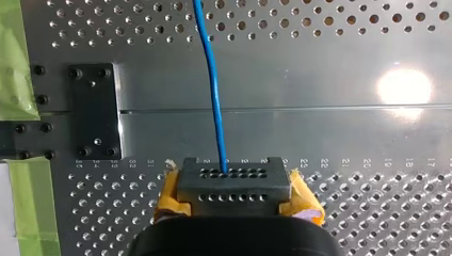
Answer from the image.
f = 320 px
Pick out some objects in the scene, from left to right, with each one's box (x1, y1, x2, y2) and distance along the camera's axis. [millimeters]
1. green tape: [0, 0, 39, 121]; 337 mm
2. black metal plate: [0, 122, 15, 158]; 359 mm
3. green tape: [5, 158, 61, 256]; 359 mm
4. black metal plate: [68, 63, 123, 160]; 334 mm

